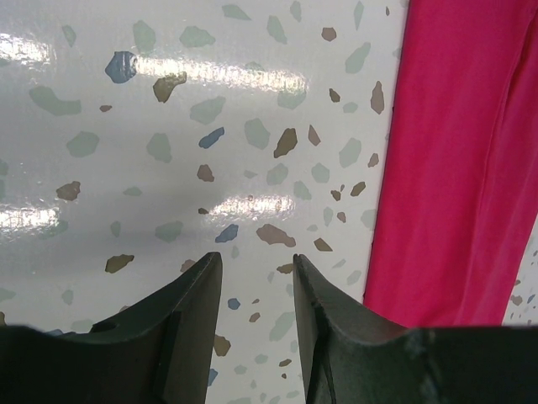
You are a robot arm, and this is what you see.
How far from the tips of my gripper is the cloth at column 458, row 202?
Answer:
About 210 millimetres.
